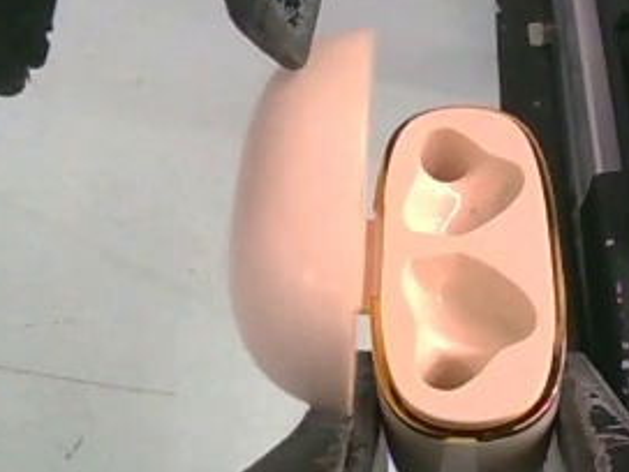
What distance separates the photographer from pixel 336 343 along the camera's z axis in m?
0.106

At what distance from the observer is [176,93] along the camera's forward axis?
0.340 m

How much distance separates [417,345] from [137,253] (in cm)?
19.4

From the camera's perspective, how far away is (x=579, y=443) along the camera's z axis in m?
0.104

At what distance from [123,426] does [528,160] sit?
0.165 metres

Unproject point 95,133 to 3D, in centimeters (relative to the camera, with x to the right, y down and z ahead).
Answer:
(-6.5, -3.2, 32.5)

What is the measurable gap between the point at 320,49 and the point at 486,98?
0.247m

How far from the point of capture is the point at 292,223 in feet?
0.352

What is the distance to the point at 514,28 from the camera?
0.405 meters

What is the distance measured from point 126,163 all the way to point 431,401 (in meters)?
0.225

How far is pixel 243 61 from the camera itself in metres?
0.354

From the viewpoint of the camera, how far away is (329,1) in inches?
15.02

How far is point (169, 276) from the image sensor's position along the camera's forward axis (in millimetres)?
294

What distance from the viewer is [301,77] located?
4.65 inches

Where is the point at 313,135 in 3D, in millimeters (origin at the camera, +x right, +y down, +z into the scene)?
(0, -11, 112)

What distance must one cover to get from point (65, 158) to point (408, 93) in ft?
0.382

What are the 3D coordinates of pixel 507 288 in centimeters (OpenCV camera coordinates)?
(2.3, 0.6, 11.5)
